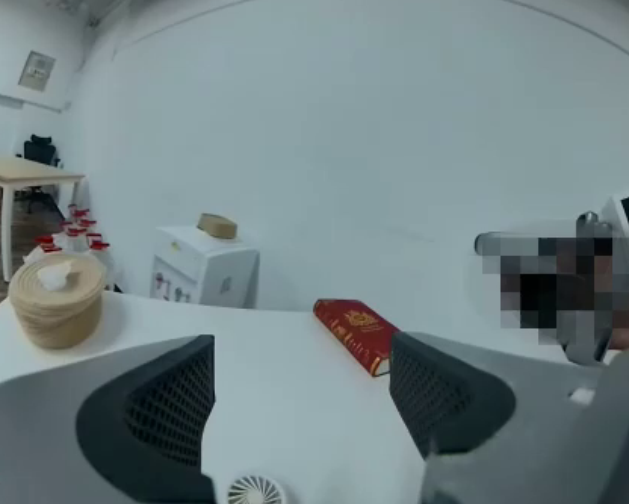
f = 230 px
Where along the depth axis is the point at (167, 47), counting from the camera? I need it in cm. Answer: About 111.4 centimetres.
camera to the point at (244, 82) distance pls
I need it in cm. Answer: About 90.1 centimetres.
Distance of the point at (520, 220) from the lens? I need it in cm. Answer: About 60.1 centimetres.
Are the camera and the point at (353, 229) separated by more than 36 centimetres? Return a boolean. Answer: True
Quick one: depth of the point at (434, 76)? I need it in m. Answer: About 0.625 metres.
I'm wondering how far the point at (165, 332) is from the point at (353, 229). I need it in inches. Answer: About 25.2 inches.
